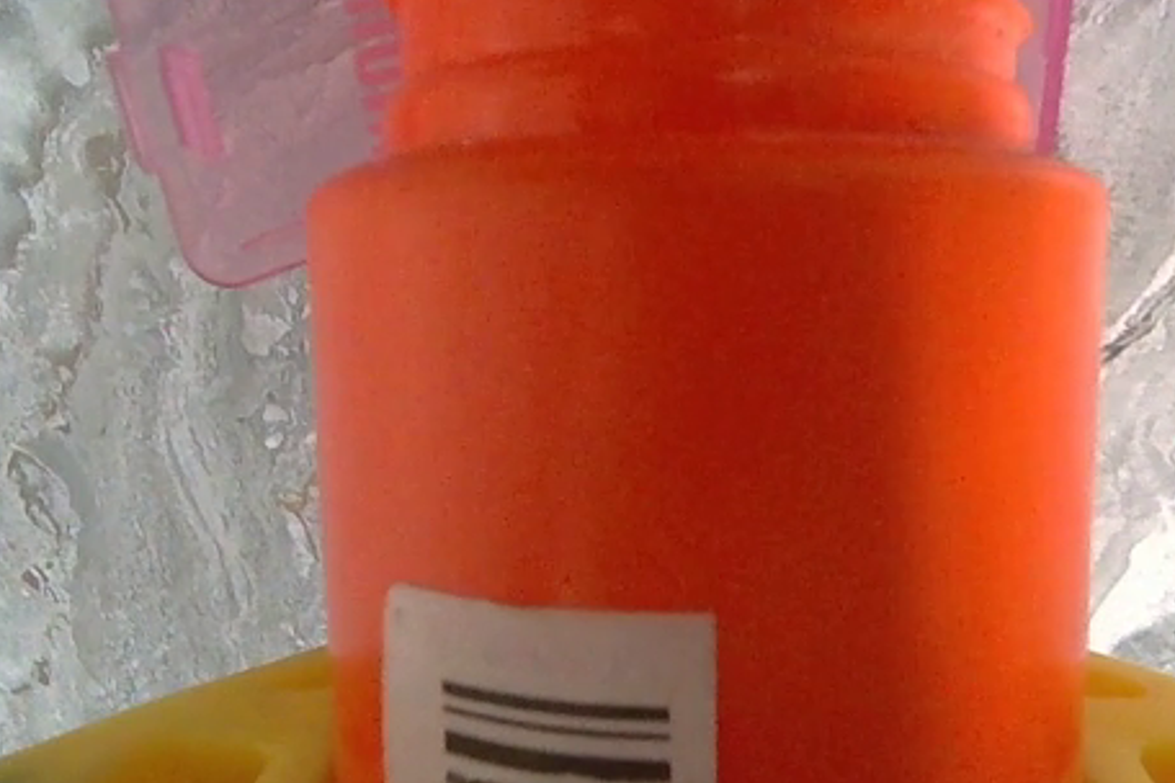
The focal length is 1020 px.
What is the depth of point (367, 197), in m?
0.06
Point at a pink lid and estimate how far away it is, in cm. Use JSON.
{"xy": [256, 60], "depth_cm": 13.1}
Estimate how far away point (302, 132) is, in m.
0.13
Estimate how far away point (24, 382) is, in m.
0.19
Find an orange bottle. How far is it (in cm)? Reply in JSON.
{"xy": [709, 284], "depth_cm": 5.3}
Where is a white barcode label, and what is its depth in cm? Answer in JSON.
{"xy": [550, 730], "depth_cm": 5.6}
